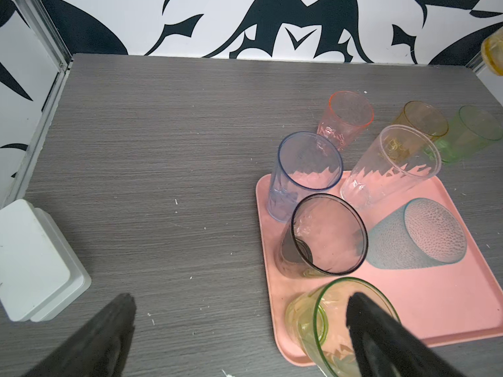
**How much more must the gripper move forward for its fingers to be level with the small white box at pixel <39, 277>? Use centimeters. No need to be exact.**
Approx. 13cm.

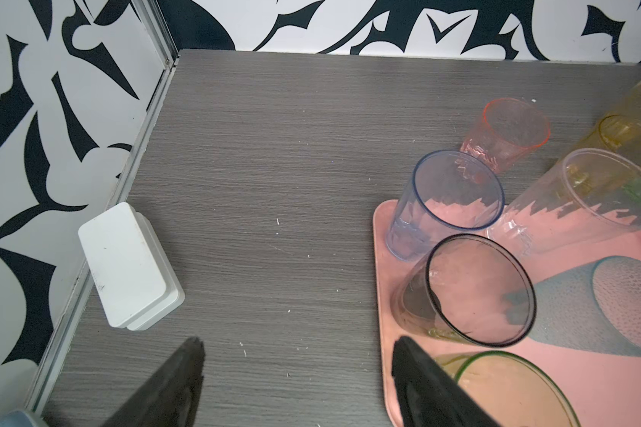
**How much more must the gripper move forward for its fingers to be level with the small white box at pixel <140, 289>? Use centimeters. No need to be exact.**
Approx. 16cm.

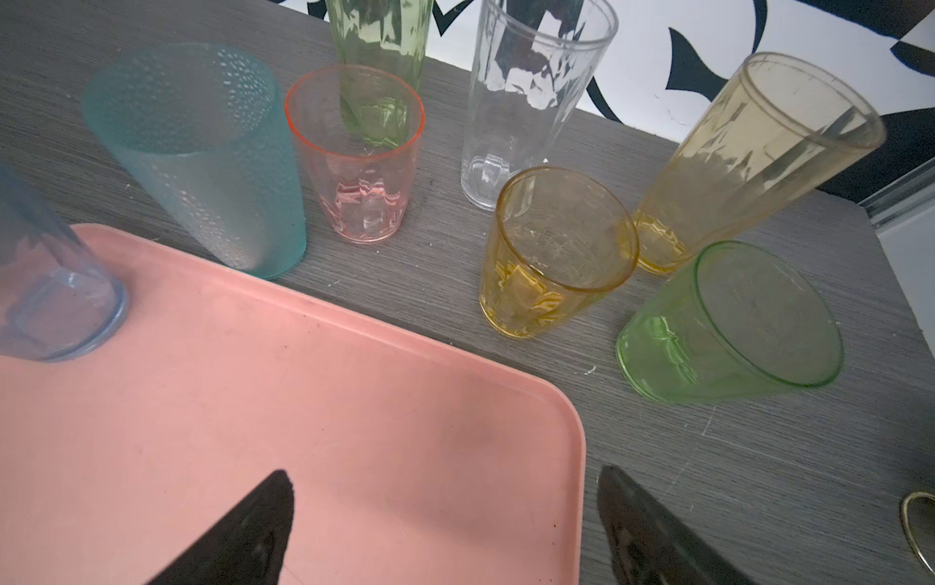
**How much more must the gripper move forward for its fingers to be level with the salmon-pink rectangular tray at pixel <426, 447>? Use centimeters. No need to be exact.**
Approx. 8cm.

